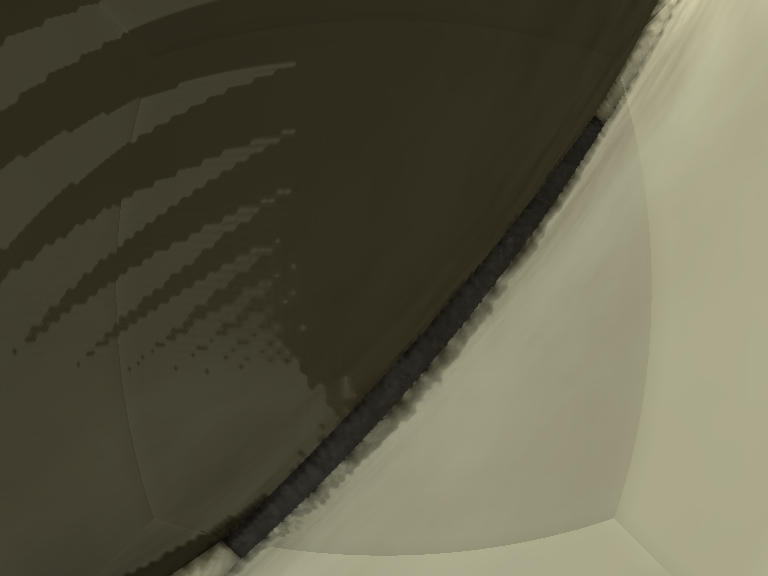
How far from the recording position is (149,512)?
191 mm

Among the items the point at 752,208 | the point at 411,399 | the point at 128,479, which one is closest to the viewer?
the point at 752,208

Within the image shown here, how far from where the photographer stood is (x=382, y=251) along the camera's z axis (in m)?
0.245

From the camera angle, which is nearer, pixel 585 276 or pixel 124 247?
pixel 124 247

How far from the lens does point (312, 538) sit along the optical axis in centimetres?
18.0

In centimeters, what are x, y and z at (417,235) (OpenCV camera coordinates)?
(2.9, -4.5, 29.2)

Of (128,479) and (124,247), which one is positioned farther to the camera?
(128,479)

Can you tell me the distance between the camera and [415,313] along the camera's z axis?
0.671m

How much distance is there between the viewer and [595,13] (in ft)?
0.829

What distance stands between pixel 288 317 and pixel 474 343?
200mm

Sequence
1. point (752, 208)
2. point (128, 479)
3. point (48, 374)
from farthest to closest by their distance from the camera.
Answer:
point (128, 479)
point (48, 374)
point (752, 208)

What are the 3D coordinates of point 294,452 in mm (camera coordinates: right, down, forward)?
(-197, 363, 674)

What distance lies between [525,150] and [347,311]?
38.0 centimetres

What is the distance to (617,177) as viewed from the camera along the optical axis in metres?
0.171

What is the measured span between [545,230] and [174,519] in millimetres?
708

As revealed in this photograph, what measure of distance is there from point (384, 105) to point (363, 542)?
0.161 m

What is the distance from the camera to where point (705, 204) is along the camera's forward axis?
46 mm

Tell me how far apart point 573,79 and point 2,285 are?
0.615 meters

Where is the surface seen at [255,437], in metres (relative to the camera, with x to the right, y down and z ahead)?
(-0.132, 0.153, 0.309)

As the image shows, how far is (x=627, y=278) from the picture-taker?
0.227 feet

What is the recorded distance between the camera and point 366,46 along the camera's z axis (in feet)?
0.293

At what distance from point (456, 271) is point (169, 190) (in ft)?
2.425
